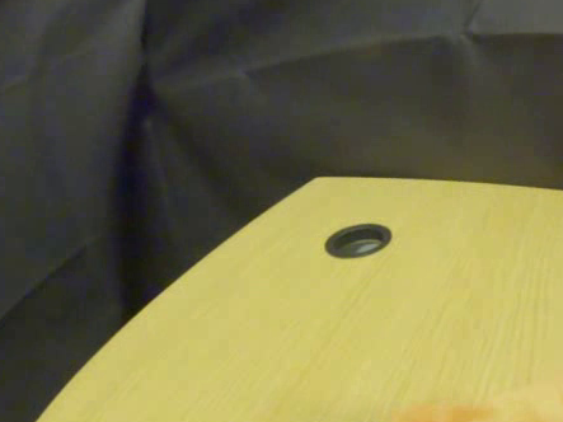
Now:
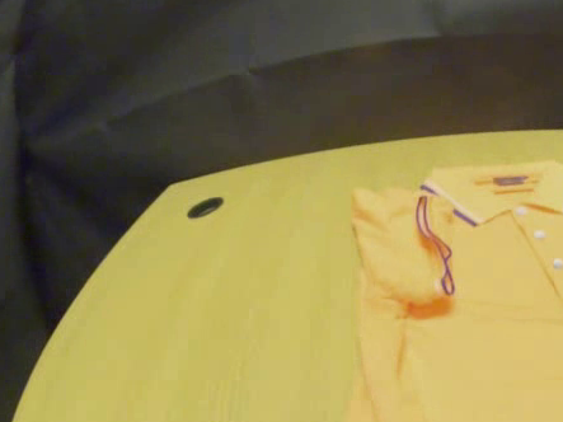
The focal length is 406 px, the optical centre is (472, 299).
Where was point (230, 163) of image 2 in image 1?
[413, 169]
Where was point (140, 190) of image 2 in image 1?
[281, 172]
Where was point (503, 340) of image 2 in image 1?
out of view
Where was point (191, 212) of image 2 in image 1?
[328, 244]
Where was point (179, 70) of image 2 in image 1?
[356, 16]
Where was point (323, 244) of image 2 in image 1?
out of view
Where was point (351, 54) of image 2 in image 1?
out of view
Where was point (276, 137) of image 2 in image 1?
[492, 149]
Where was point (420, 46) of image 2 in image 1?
out of view
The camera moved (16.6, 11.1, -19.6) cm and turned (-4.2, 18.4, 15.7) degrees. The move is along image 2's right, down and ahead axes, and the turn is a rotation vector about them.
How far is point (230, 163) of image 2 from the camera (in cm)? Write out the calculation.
In image 1: (413, 169)
Lens distortion: too large to triangulate
Depth ≈ 58.6 cm
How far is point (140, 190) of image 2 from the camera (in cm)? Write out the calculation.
In image 1: (281, 172)
Lens distortion: too large to triangulate
Depth ≈ 57.3 cm
